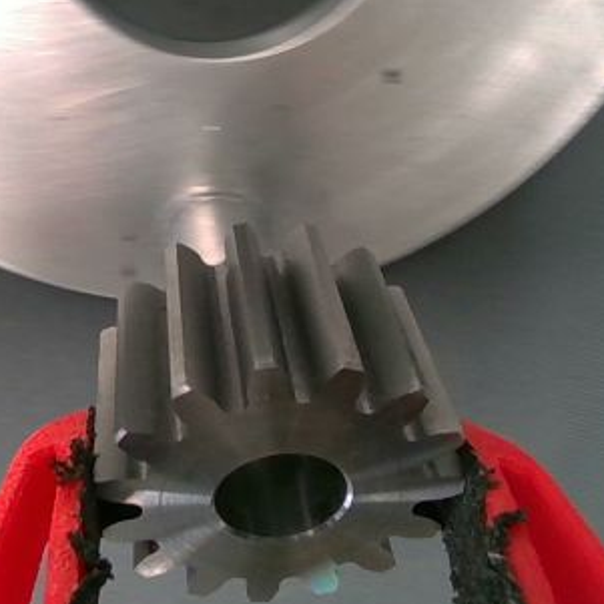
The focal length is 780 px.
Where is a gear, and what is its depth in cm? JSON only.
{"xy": [277, 424], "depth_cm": 8.0}
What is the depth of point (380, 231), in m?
0.130
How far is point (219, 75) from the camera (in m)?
0.114
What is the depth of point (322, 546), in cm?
9.2
